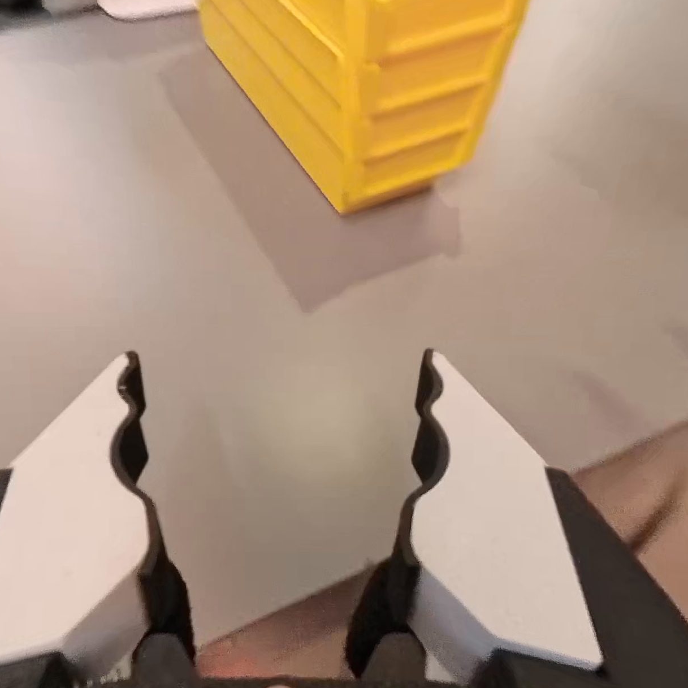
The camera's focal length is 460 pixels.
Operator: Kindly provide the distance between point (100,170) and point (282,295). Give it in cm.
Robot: Around 18.5 cm.
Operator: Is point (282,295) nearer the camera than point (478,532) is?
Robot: nope
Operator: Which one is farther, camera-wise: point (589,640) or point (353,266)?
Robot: Point (353,266) is the farther one.
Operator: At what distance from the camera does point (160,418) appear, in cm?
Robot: Close to 23.1 cm.
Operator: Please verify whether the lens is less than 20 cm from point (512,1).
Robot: nope
